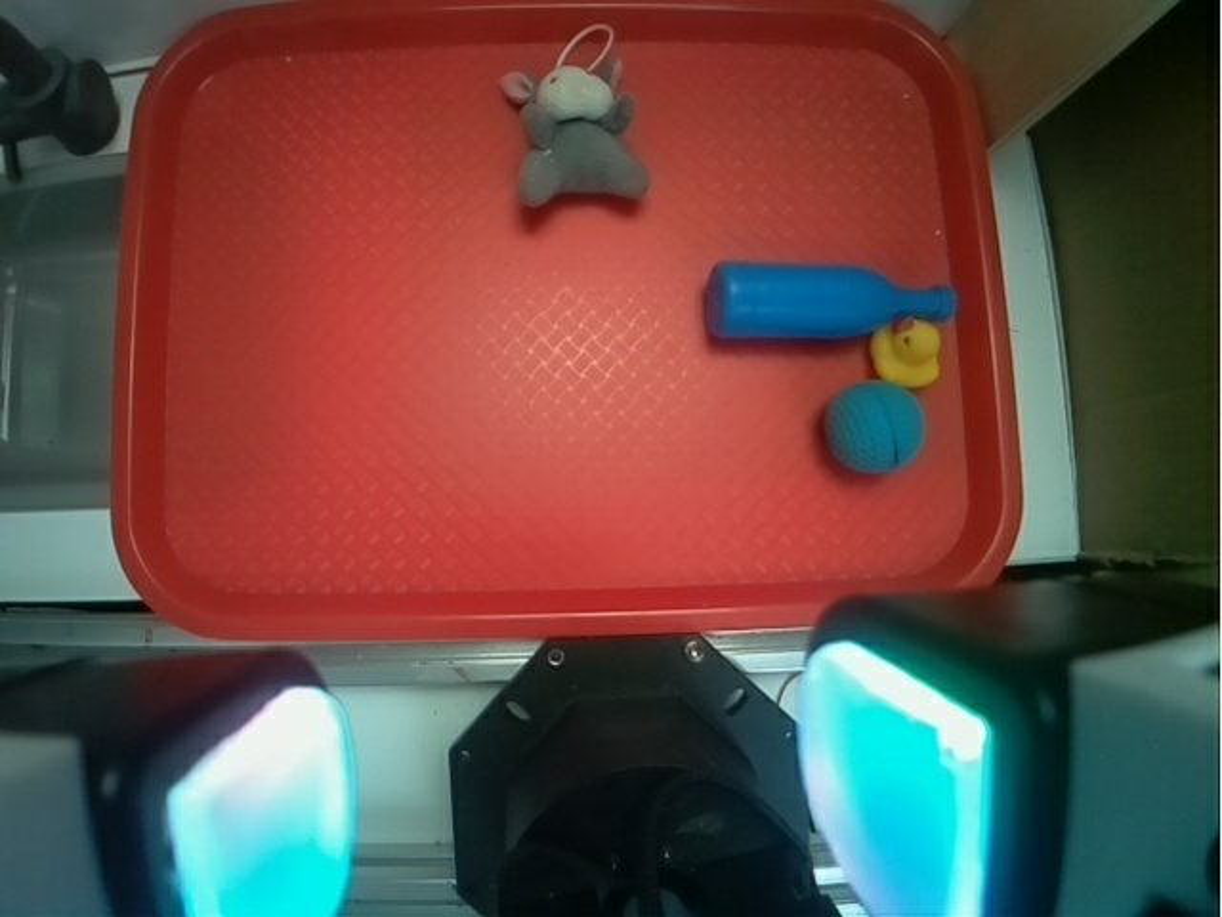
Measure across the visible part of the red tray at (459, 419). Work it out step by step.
True size ≈ 41.4 cm
Opposite edges: (119, 319), (1003, 319)
Size in pixels = 1003 - 119 = 884 px
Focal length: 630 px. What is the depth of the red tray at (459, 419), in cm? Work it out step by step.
Distance from the camera = focal length · true size / size in pixels = 630 · 41.4 / 884 = 29.5 cm
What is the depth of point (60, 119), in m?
0.273
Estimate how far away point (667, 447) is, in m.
0.294
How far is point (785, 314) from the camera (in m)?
0.272
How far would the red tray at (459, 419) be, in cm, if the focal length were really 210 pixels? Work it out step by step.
Distance from the camera = focal length · true size / size in pixels = 210 · 41.4 / 884 = 9.8 cm
